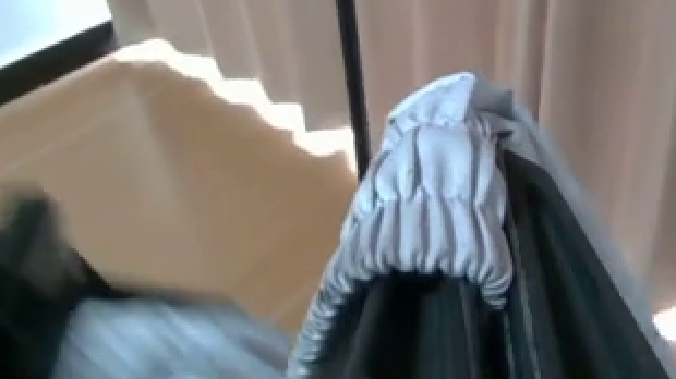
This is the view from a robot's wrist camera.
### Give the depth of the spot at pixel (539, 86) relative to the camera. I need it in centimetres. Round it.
Approximately 100 centimetres

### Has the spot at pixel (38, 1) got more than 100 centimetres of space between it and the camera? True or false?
True

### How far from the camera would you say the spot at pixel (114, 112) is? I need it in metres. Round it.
Approximately 1.65 metres

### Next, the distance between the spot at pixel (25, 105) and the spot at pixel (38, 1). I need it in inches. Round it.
Approximately 12 inches

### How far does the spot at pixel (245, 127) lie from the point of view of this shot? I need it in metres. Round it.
Approximately 1.53 metres

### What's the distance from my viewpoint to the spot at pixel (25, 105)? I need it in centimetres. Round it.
Approximately 171 centimetres

